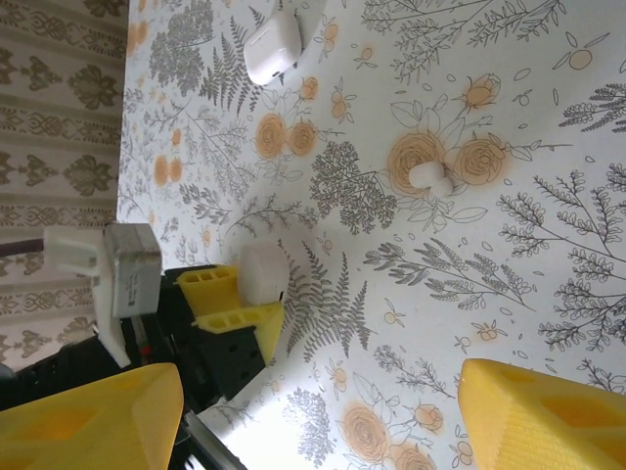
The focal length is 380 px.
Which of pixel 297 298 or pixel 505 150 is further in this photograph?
pixel 297 298

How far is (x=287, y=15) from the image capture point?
303mm

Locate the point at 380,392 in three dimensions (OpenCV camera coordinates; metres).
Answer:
(0.045, 0.110, 0.267)

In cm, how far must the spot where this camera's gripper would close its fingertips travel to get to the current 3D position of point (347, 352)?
20.1

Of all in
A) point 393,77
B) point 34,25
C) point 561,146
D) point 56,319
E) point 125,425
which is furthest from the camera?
point 56,319

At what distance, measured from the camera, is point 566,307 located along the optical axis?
189mm

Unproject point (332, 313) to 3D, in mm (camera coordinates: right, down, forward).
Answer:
(13, 61, 296)

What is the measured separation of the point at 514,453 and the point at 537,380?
0.016 meters

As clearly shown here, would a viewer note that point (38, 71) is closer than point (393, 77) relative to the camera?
No

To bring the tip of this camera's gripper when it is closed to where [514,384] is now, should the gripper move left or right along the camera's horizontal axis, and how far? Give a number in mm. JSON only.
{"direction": "right", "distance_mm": 39}

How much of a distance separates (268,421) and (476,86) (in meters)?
0.320

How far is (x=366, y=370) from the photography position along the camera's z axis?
0.900 ft

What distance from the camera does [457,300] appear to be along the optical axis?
22.8 centimetres

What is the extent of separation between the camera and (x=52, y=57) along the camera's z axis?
0.566m

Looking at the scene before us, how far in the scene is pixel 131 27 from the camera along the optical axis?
0.548m

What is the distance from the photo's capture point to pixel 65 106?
1.935 ft

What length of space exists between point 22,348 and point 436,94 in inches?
28.52

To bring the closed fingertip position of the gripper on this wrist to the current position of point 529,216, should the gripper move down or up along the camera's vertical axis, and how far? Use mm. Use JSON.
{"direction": "up", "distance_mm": 45}

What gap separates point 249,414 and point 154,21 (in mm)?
497

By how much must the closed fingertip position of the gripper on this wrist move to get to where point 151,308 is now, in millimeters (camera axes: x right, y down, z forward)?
(-93, 6, 119)

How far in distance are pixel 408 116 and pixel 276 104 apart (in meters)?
0.134

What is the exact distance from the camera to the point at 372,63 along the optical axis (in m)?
0.266

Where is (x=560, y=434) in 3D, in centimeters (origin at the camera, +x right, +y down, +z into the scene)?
(3.8, 3.1, 5.9)

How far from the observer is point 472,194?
0.722 feet

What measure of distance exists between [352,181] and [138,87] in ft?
1.350

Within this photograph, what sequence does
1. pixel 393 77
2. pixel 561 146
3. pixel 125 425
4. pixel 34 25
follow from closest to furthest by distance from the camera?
pixel 125 425
pixel 561 146
pixel 393 77
pixel 34 25
